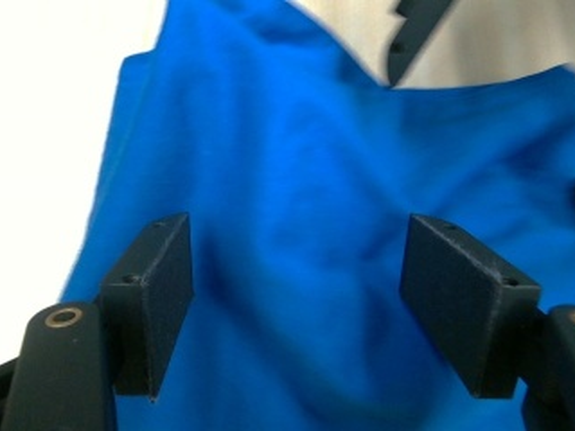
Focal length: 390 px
Operator: What's the z-distance of the fabric @ column 288, row 135 from the camera? Round it.
Robot: 11 centimetres.
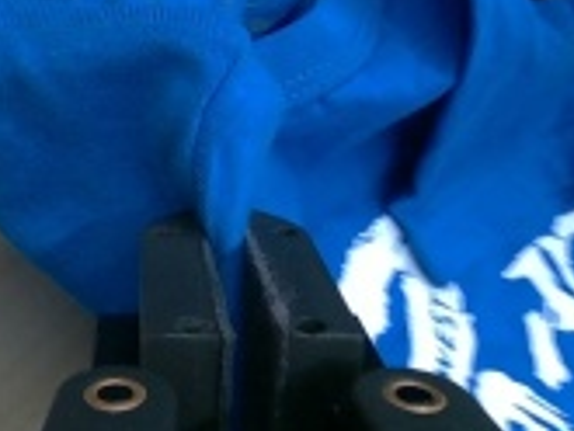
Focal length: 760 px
Operator: What's the z-distance of pixel column 426, row 5 from the camera? Round it.
Robot: 19 centimetres.
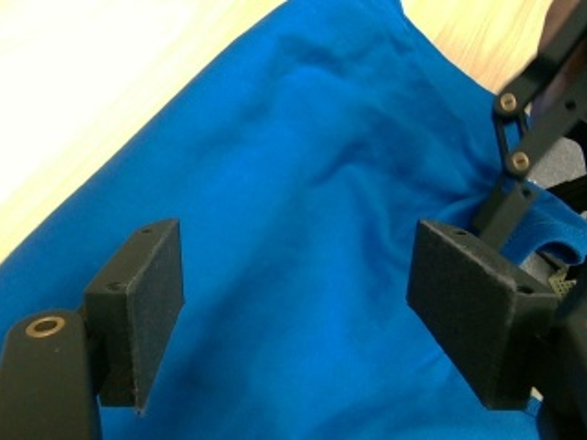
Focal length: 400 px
Operator: What's the z-distance of the blue cloth @ column 305, row 211 from the camera? Round it.
Robot: 19 centimetres.
